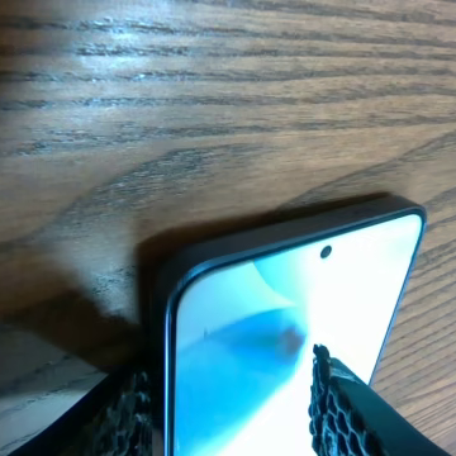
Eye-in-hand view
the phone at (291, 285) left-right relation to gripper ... right
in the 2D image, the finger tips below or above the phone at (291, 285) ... below
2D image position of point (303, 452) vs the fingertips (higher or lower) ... lower
